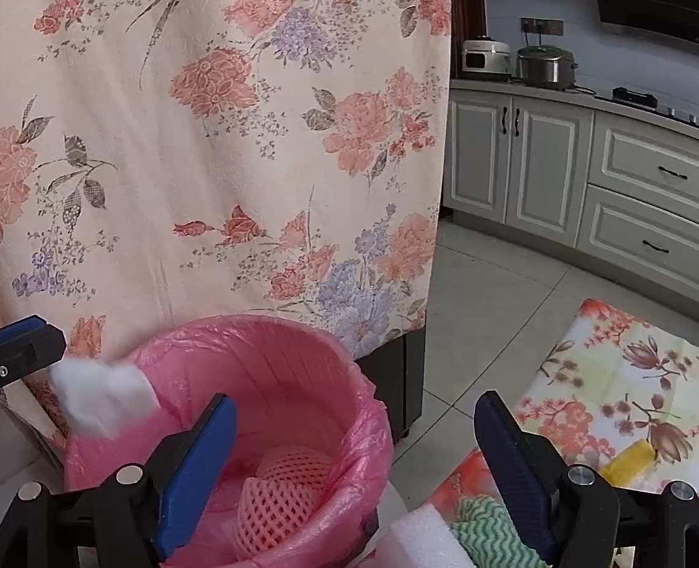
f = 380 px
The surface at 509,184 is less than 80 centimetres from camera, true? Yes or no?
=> No.
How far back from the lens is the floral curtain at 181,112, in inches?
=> About 12.1 inches from the camera.
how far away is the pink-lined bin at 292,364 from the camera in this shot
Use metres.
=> 0.337 metres.
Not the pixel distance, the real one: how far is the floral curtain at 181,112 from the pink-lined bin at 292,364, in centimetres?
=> Best guess: 26.1 centimetres.
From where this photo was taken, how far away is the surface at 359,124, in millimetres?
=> The camera is 454 millimetres from the surface at 359,124.
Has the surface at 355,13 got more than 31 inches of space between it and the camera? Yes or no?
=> No.
